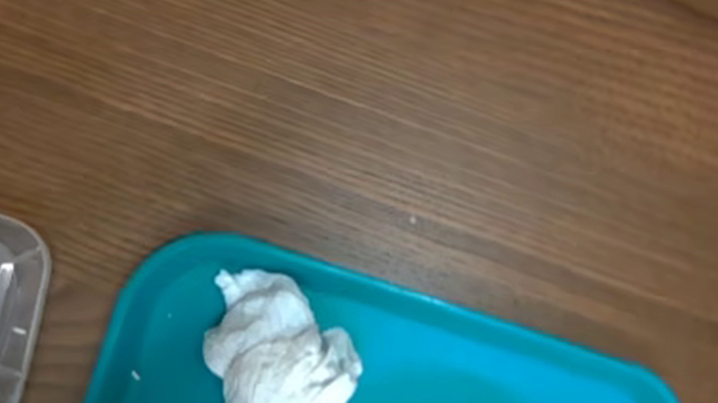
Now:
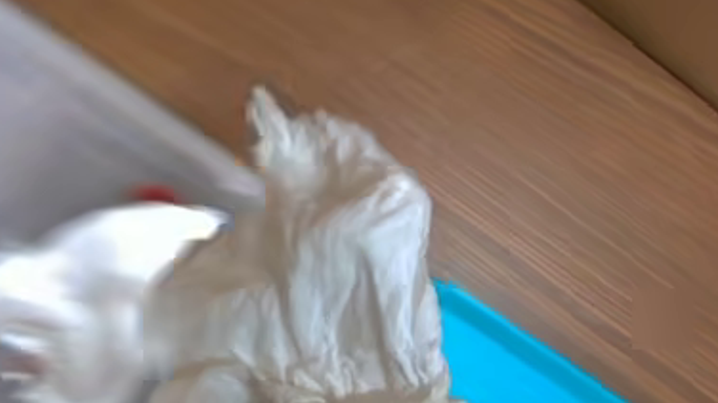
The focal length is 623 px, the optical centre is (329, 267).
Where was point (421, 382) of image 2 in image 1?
moved
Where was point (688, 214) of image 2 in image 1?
[508, 65]
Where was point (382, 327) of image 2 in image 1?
moved
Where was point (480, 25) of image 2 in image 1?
out of view
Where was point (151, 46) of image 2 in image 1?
out of view
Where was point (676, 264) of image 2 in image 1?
[509, 129]
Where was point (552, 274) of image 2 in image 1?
[357, 182]
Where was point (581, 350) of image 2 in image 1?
[417, 264]
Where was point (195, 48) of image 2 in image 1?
out of view
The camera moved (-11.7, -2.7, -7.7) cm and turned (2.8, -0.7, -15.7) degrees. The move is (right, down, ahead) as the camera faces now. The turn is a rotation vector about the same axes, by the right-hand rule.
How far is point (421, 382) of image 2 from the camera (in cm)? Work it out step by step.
Match in image 1: it moved, so can't triangulate
Depth ≈ 10.5 cm
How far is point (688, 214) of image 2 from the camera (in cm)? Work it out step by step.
Match in image 1: (508, 65)
Lens distortion: small
With the camera's turn undone = (508, 65) rotated by (-2.8, 0.7, 15.7) degrees = (557, 153)
Shift in x = 557 − 688 = -131 px
Pixels from centre = 557 − 329 = 228 px
Depth = (focal length × move right − pixels from centre × move ahead) / shift = (623 × (-11.7) − 228 × (-7.7)) / (-131) = (-7289.1 − (-1755.6)) / (-131) = -5533.5 / (-131) = 42.2 cm
